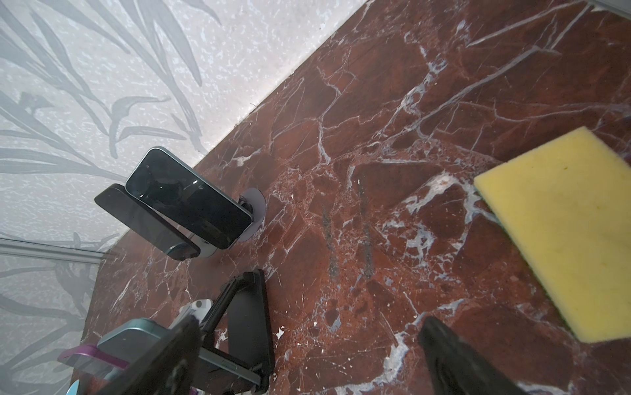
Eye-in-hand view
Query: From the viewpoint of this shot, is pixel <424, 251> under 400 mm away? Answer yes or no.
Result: Yes
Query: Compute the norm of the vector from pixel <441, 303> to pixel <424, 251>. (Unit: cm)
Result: About 4.2 cm
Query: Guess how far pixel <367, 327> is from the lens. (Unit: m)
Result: About 0.215 m
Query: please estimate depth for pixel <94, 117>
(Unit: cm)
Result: About 44.9 cm
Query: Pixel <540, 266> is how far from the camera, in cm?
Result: About 14.8 cm
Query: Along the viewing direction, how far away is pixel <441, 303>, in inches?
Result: About 7.4 in
